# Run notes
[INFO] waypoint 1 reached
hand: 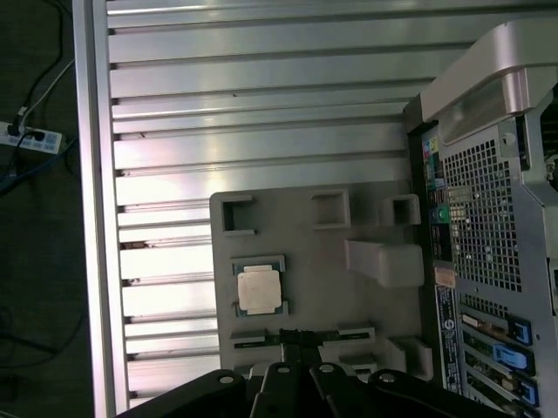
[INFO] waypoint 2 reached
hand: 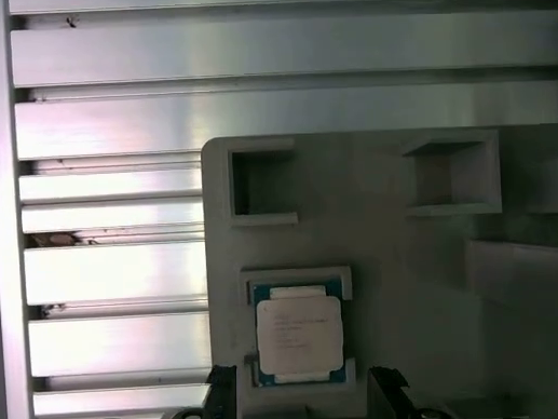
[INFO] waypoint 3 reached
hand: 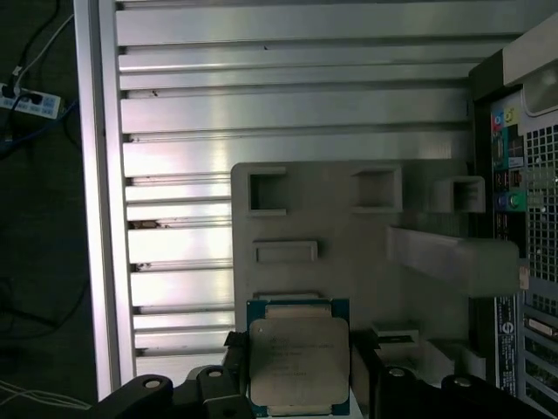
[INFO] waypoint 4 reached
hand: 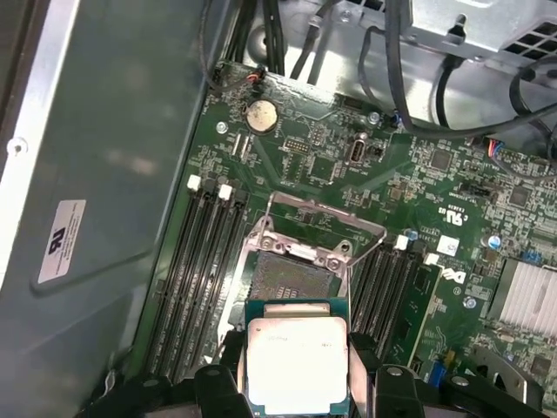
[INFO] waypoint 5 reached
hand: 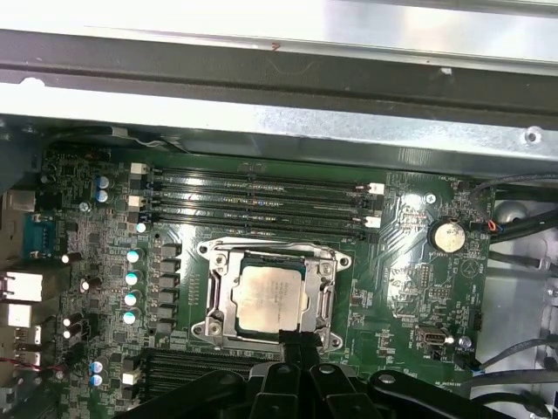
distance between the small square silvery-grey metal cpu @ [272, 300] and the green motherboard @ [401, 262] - 4 inches
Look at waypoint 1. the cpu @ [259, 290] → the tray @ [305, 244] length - 3 inches
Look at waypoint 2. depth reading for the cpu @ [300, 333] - 8 inches
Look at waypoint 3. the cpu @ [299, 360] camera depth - 6 inches
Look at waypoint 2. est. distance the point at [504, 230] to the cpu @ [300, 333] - 5 inches
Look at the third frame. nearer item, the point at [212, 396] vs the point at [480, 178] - the point at [212, 396]
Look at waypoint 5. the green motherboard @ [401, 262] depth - 9 inches
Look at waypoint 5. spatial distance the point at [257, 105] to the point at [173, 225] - 7 inches
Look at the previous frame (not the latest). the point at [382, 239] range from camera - 9 inches
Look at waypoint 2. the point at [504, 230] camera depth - 9 inches
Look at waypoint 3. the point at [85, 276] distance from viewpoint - 43 inches
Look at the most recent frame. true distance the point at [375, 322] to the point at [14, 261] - 9 inches
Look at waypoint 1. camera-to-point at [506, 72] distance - 9 inches
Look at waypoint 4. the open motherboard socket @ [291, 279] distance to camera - 9 inches
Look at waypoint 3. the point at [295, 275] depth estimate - 12 inches
